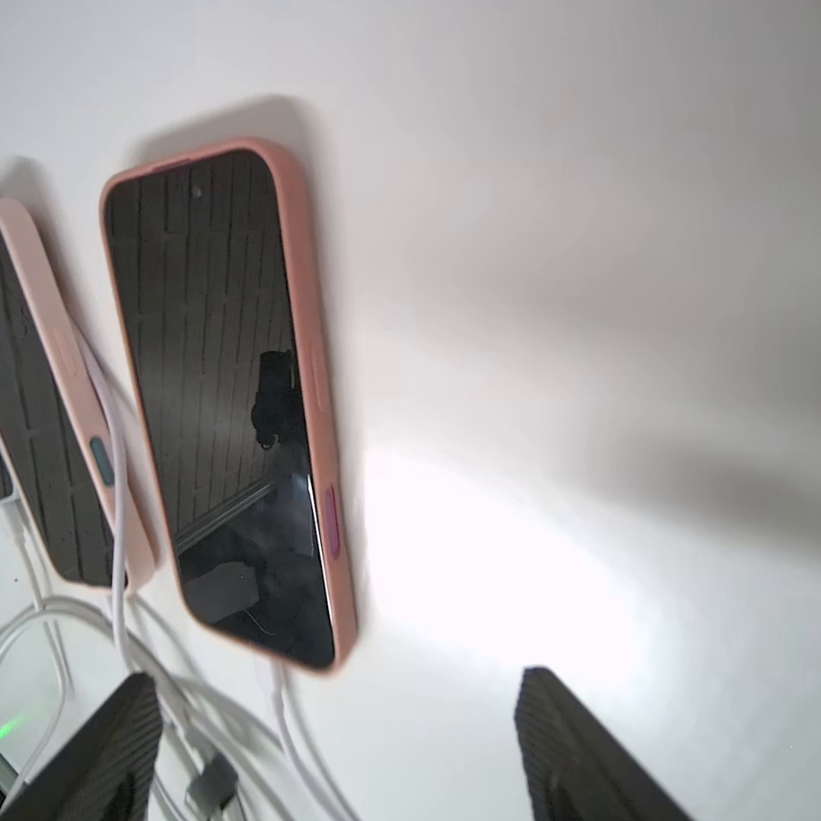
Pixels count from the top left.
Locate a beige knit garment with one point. I can't answer that: there isn't a beige knit garment in the photo.
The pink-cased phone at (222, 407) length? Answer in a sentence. It's 14cm long.
